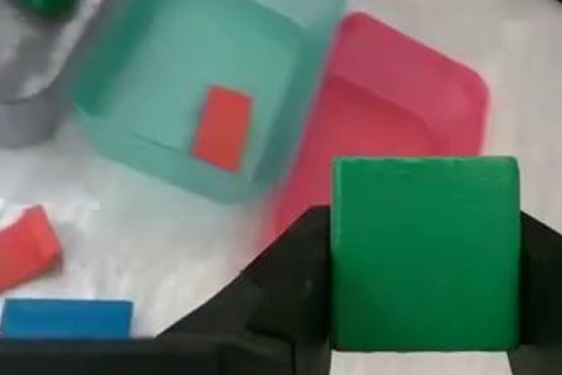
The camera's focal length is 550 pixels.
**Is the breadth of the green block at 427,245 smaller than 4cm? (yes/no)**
yes

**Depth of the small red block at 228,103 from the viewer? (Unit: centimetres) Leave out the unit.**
37.0

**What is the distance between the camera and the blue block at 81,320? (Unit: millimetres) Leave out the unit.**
280

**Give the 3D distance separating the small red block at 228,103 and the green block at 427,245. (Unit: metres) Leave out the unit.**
0.302

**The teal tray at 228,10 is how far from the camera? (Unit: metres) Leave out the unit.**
0.418

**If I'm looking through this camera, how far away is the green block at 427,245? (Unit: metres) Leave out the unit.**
0.085

